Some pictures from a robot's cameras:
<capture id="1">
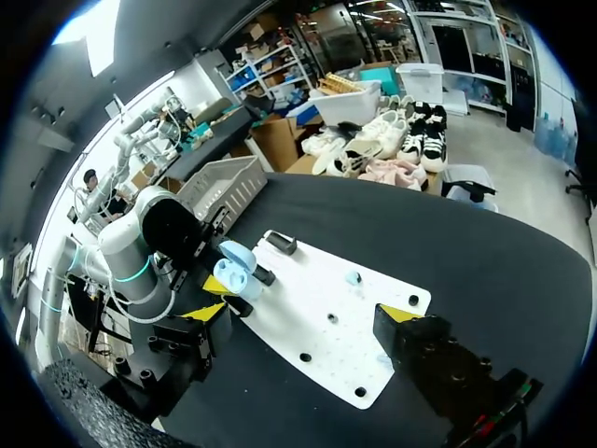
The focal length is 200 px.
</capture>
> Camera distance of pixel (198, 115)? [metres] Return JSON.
{"result_m": 2.726}
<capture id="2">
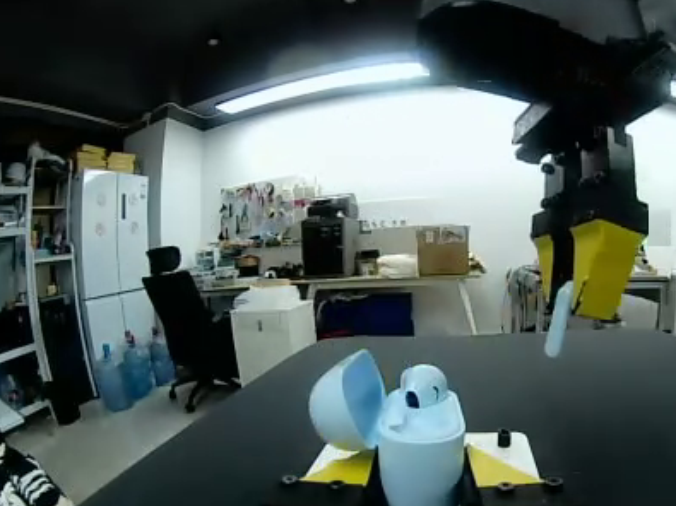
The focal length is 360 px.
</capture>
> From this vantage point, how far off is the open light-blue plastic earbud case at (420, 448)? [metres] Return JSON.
{"result_m": 0.075}
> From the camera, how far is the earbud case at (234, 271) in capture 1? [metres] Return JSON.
{"result_m": 0.175}
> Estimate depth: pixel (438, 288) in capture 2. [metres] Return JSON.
{"result_m": 2.858}
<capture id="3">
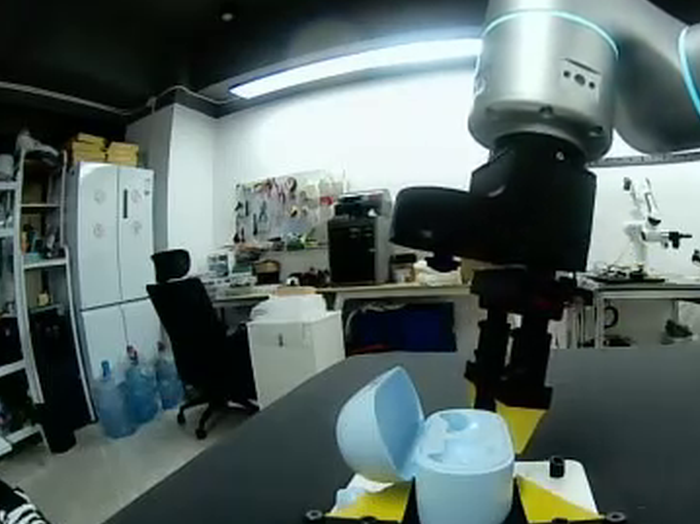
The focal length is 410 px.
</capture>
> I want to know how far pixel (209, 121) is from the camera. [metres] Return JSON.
{"result_m": 3.882}
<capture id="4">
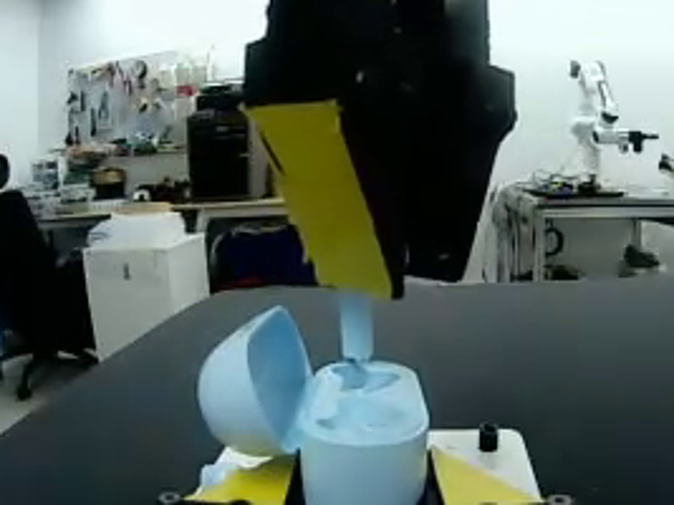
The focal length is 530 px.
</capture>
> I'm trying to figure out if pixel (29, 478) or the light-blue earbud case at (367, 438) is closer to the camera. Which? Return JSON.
{"result": "light-blue earbud case at (367, 438)"}
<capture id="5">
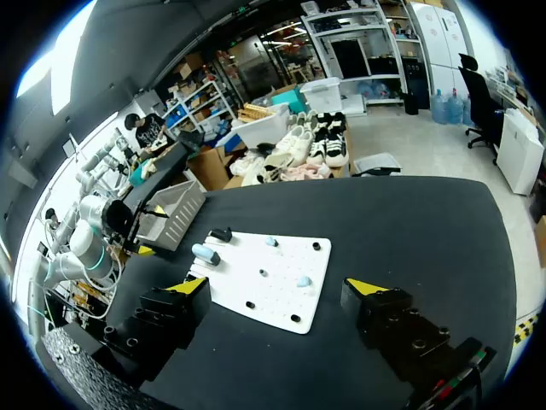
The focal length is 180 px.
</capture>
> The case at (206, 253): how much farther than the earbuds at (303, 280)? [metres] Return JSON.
{"result_m": 0.073}
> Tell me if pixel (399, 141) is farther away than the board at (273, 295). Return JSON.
{"result": true}
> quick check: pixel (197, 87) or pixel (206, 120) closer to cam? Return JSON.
{"result": "pixel (197, 87)"}
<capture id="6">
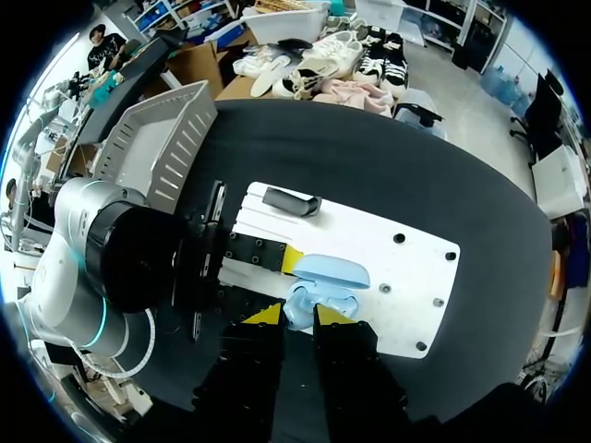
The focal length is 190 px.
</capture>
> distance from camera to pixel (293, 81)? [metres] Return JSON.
{"result_m": 0.497}
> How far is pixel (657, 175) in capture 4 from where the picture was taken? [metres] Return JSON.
{"result_m": 2.536}
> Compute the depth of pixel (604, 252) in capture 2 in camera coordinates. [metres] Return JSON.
{"result_m": 0.103}
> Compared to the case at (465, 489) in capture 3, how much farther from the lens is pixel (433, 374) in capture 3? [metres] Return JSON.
{"result_m": 0.436}
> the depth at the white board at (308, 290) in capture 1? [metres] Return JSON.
{"result_m": 0.267}
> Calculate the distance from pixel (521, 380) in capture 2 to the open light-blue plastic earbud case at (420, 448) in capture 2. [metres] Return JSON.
{"result_m": 0.360}
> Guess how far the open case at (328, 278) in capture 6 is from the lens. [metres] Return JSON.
{"result_m": 0.110}
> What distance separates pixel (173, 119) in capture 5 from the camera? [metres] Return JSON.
{"result_m": 3.732}
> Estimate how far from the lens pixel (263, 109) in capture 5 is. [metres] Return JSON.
{"result_m": 1.189}
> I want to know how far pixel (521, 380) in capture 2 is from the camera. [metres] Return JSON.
{"result_m": 0.362}
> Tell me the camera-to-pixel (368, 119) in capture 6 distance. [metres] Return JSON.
{"result_m": 0.254}
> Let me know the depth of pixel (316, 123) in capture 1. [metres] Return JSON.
{"result_m": 1.799}
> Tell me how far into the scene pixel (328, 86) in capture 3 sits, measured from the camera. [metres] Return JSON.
{"result_m": 3.516}
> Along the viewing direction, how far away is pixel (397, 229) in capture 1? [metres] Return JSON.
{"result_m": 0.273}
